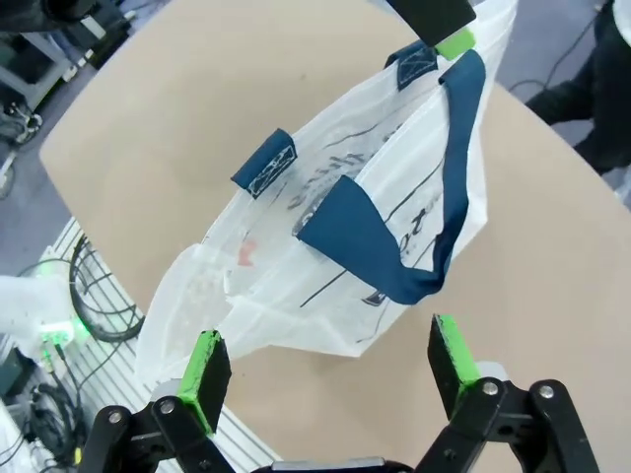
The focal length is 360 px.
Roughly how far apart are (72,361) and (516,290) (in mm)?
823

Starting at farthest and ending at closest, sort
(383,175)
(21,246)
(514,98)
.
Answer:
1. (21,246)
2. (514,98)
3. (383,175)

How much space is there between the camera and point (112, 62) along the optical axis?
55.4 cm

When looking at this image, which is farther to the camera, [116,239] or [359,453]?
[116,239]

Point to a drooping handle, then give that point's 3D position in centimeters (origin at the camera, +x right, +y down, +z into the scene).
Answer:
(394,247), at (5.0, 0.3, 22.3)

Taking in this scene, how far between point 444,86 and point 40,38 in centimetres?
221.4

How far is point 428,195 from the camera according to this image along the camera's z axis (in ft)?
0.79

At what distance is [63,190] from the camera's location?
520mm

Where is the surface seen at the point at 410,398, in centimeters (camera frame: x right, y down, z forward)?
(11.6, 19.1, 40.2)

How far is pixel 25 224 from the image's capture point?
5.052 ft

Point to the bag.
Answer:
(346,247)

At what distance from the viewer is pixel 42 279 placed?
58.4cm

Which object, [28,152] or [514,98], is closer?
[514,98]

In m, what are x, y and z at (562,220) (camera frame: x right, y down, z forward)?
(0.335, -0.031, 0.408)

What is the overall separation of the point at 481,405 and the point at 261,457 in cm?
53.7

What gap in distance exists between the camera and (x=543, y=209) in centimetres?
41.4

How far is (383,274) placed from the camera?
22.4cm

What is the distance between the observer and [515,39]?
1362mm

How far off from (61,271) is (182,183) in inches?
16.04
